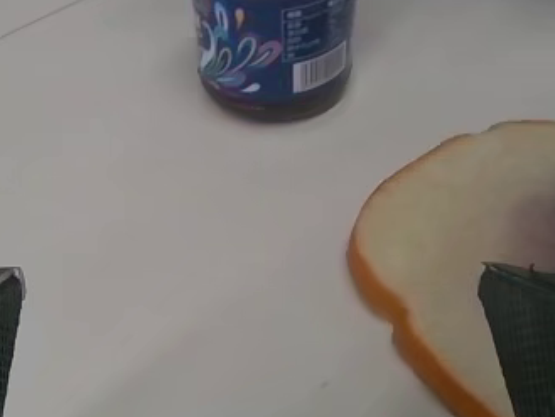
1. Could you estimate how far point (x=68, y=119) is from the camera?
24.9 cm
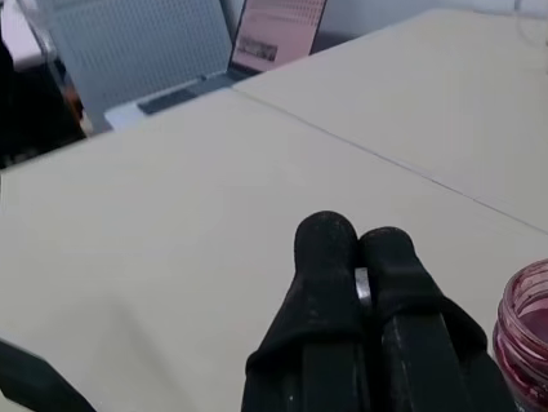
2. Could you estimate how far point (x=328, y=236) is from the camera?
9.4 cm
